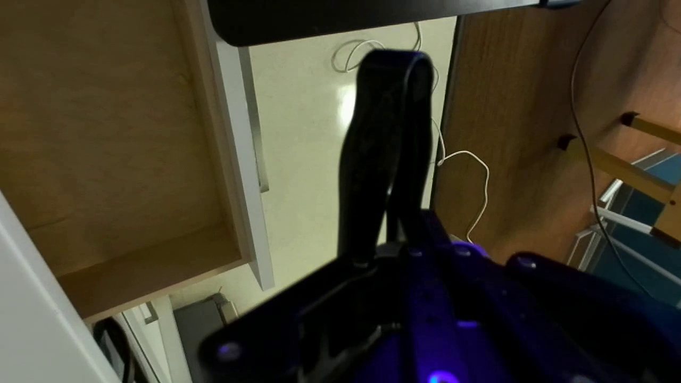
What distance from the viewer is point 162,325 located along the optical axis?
1.143 metres

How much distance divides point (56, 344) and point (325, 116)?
1250 millimetres

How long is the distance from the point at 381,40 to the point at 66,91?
4.135 feet

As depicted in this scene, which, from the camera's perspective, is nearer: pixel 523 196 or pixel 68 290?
pixel 68 290

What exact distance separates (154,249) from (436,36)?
1.449 metres

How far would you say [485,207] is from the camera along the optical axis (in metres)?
2.397

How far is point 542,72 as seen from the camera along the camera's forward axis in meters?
1.994

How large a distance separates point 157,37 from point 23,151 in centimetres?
18.9

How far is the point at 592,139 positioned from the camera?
8.426 feet

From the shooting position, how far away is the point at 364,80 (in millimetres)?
142

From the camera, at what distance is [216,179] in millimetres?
547

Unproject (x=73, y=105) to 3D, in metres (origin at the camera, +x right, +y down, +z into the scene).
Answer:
(-0.292, -0.096, 0.423)

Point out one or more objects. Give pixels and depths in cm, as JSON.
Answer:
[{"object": "drawer", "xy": [117, 139], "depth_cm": 46.3}]

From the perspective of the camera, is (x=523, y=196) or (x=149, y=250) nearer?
(x=149, y=250)

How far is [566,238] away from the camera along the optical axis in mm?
3246

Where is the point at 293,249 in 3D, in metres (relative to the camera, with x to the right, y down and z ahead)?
(-0.229, 0.259, 1.796)

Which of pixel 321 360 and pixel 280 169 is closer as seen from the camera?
pixel 321 360

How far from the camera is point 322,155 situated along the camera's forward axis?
5.293 ft
